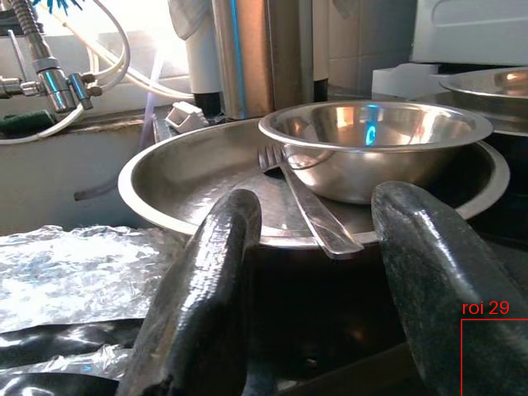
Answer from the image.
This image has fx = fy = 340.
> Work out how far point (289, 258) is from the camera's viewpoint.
Roughly 0.115 m.
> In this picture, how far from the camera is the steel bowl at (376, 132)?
Approximately 0.210 m.
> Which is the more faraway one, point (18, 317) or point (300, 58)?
Point (300, 58) sits farther back.
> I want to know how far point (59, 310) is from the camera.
The camera is 0.105 m from point (59, 310).
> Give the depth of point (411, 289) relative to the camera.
Roughly 0.071 m from the viewpoint.
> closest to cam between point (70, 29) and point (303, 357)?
Point (303, 357).
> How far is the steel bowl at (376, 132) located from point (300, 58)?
I get 0.179 m.
